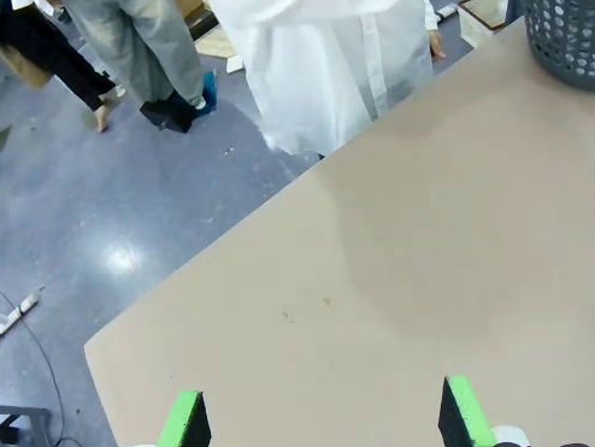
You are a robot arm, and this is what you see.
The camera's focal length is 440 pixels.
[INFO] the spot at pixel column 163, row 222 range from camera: 186.6 centimeters.
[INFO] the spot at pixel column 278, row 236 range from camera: 61.6 centimeters.
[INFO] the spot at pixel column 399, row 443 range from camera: 44.2 centimeters.
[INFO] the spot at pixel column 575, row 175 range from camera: 51.1 centimeters.
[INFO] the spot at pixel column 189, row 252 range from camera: 174.7 centimeters.
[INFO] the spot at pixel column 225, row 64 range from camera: 224.2 centimeters.
